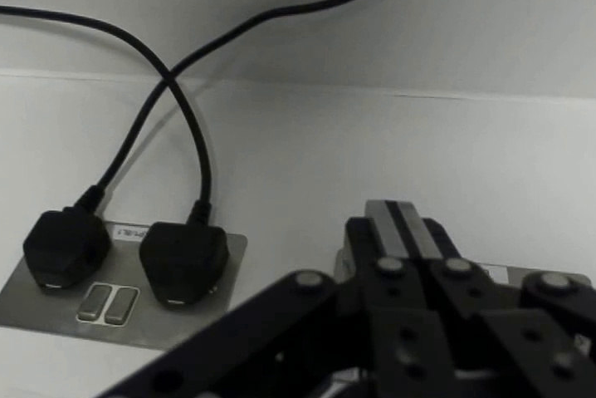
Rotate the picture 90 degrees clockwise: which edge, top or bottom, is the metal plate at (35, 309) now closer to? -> top
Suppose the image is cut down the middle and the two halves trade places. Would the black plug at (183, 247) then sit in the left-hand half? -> no
